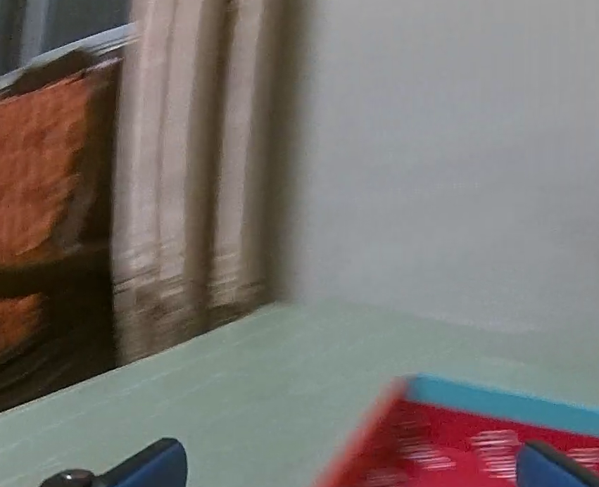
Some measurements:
Measured from the camera, point (434, 328) is 649 millimetres away.
Judging by eye, point (260, 271) is 776 millimetres from the camera.
Point (561, 467) has a depth from the camera of 100 millimetres.
The distance from the camera to point (15, 89) comes out to 1001 millimetres.
The distance from the camera to point (69, 222) comes out to 767 millimetres.
Straight-line distance, point (260, 271) to point (241, 44): 327 millimetres.
The z-distance from the camera to point (241, 44) is 669 millimetres.
